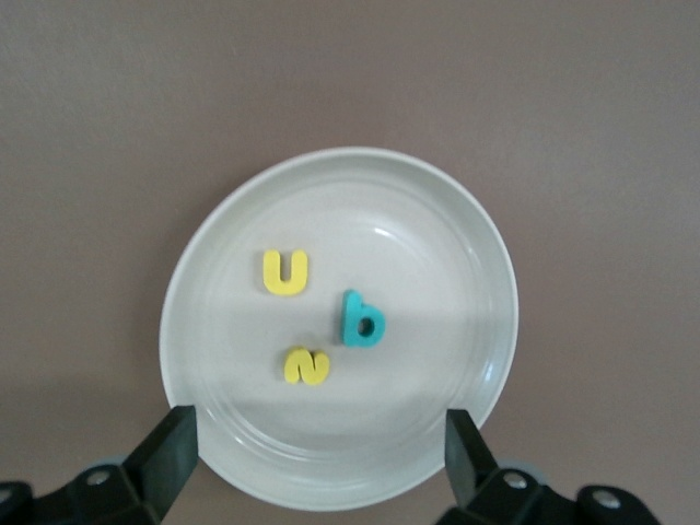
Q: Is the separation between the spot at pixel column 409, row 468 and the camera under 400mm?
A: yes
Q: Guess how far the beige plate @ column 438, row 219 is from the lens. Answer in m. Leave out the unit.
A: 0.24
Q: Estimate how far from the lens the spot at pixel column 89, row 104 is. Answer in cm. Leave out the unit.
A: 20
